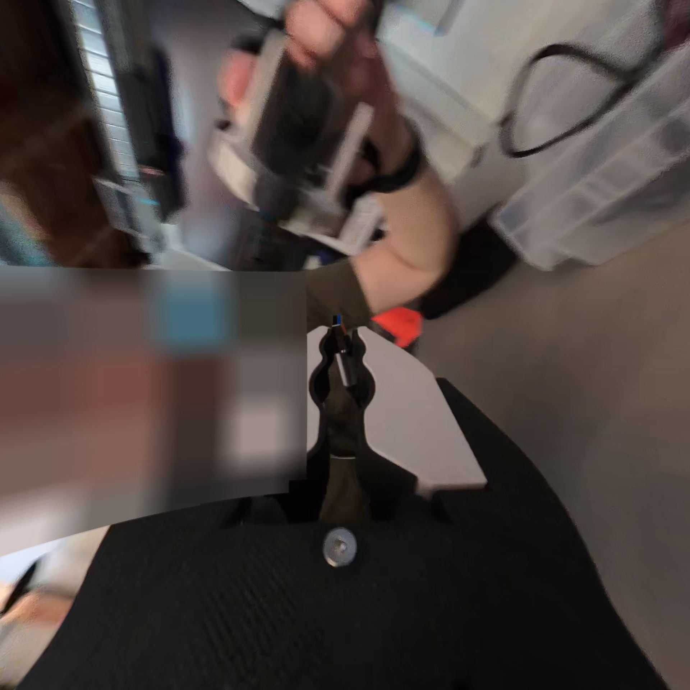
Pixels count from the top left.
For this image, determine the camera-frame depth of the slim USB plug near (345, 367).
Approx. 13.0 centimeters

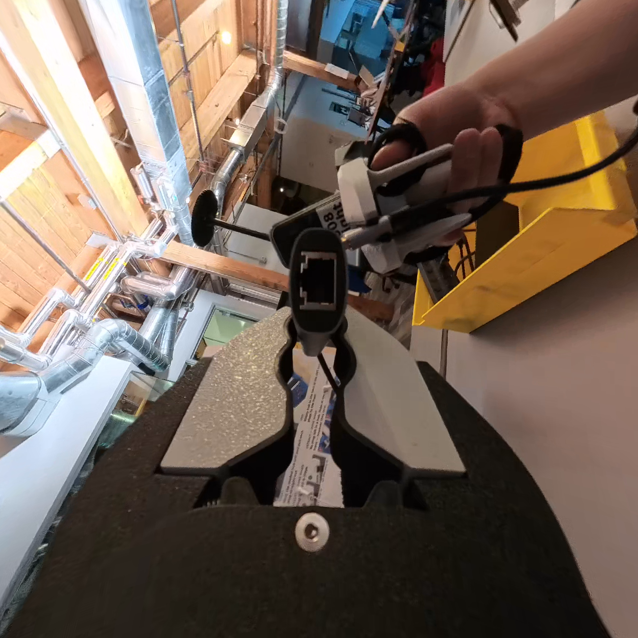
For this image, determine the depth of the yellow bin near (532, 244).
Approx. 32.2 centimeters

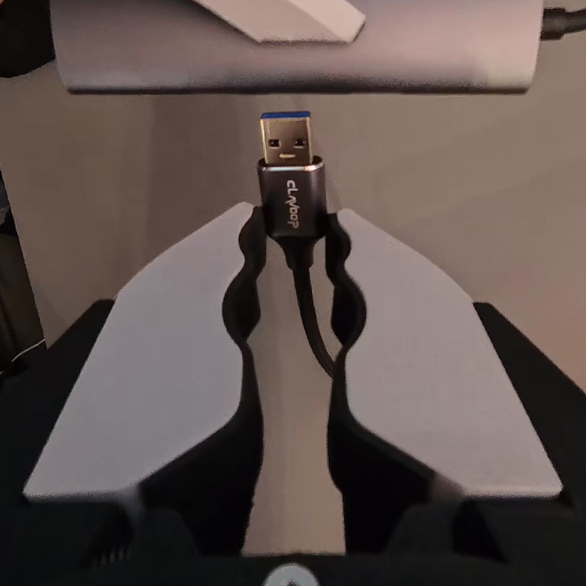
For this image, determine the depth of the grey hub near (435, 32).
Approx. 10.3 centimeters

